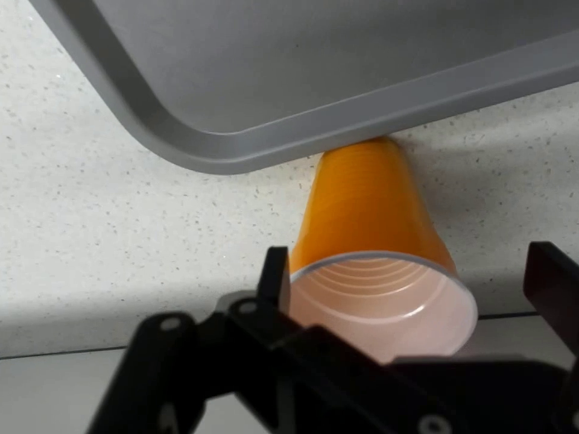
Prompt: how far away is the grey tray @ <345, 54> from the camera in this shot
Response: It's about 230 millimeters away.

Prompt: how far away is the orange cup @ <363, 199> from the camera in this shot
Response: It's about 204 millimeters away.

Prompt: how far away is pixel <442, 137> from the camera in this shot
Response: It's about 261 millimeters away.

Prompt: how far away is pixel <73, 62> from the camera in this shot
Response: It's about 253 millimeters away.

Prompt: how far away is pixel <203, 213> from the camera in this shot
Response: It's about 323 millimeters away.

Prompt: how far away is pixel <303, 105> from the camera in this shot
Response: It's about 253 millimeters away.

